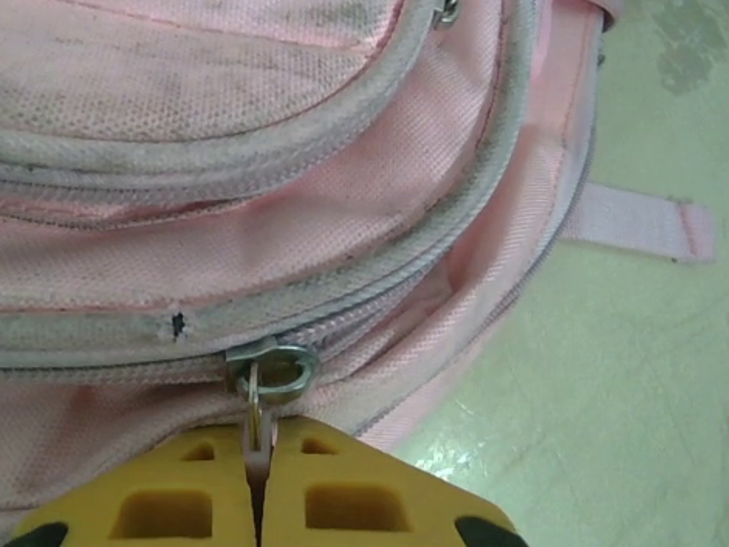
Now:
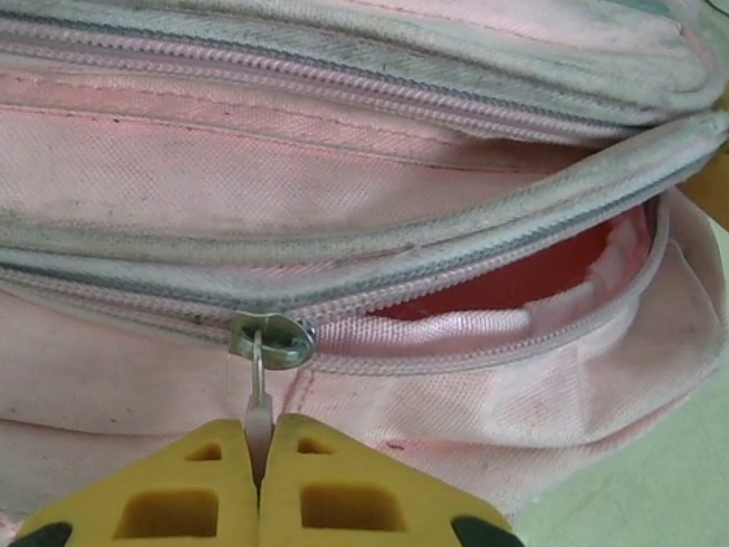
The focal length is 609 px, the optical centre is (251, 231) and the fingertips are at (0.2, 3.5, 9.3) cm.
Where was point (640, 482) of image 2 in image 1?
[581, 431]
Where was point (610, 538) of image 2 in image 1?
[549, 497]
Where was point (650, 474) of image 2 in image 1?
[593, 421]
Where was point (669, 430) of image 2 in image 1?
[613, 370]
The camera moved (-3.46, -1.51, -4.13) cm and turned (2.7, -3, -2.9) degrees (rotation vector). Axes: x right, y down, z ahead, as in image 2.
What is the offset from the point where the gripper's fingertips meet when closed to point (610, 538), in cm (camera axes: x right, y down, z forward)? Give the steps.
Match in image 1: (549, 497)
Lens distortion: too large to triangulate
Depth by eye ≈ 24.0 cm
Right of the camera ≈ 14.4 cm
Down from the camera ≈ 12.3 cm
Offset = (right, down, depth) - fingertips = (14.4, 12.3, 24.0) - (0.2, 3.5, 9.3) = (14.2, 8.8, 14.7) cm
Between the fingers? no
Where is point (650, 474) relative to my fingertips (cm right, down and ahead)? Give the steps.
Match in image 1: (593, 421)
Lens distortion: too large to triangulate
Depth by eye ≈ 25.2 cm
Right of the camera ≈ 16.8 cm
Down from the camera ≈ 10.2 cm
Offset = (right, down, depth) - fingertips = (16.8, 10.2, 25.2) - (0.2, 3.5, 9.3) = (16.6, 6.7, 15.9) cm
Between the fingers? no
